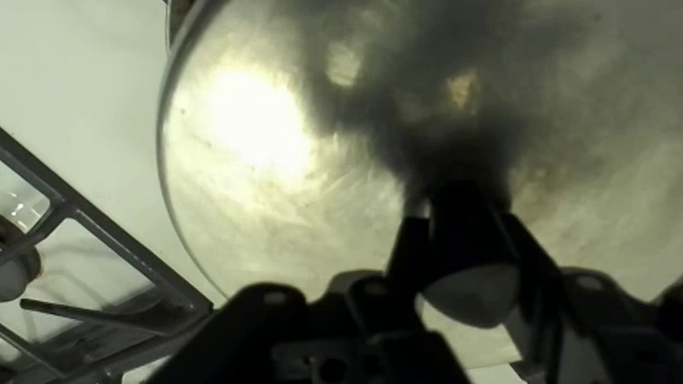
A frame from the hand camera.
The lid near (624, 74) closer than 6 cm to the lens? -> no
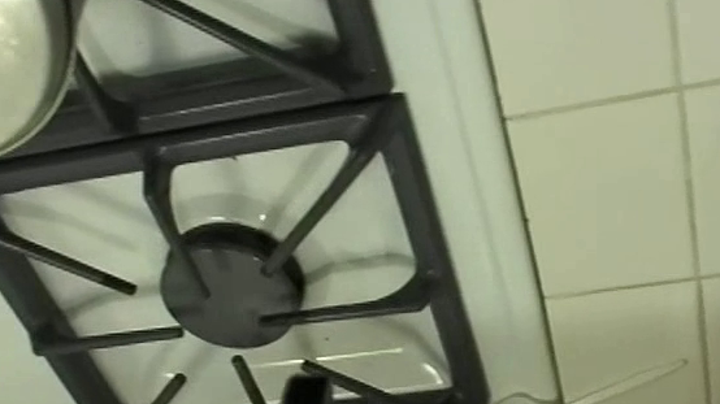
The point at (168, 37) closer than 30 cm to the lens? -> no
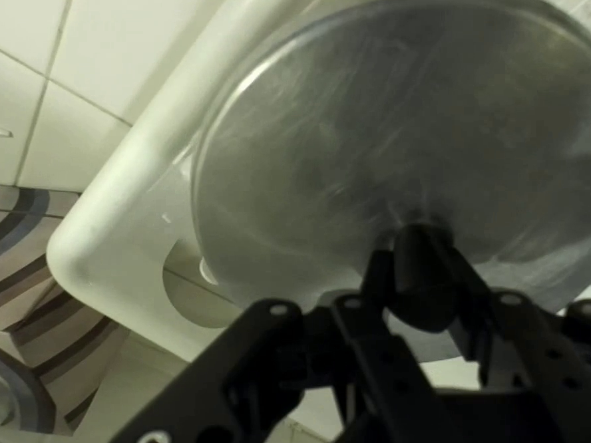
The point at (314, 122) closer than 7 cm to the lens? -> no
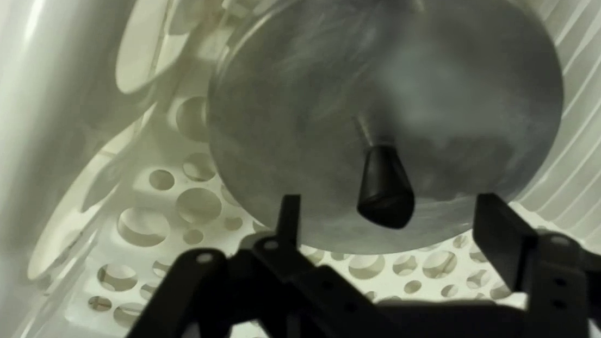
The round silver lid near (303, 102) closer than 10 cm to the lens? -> no
